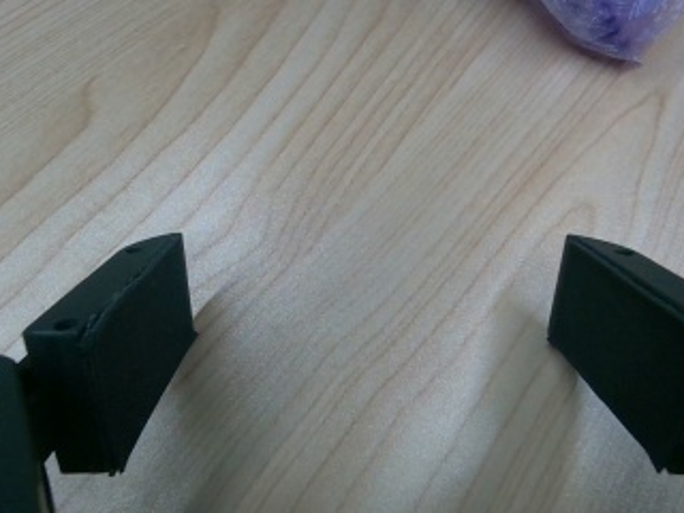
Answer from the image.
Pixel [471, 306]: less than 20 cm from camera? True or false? true
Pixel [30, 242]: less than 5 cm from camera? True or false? false
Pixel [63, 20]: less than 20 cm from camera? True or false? true
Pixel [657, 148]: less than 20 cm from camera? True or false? true
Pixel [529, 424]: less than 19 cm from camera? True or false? true
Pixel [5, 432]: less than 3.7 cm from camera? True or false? false
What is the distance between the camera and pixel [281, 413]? 9.4 cm
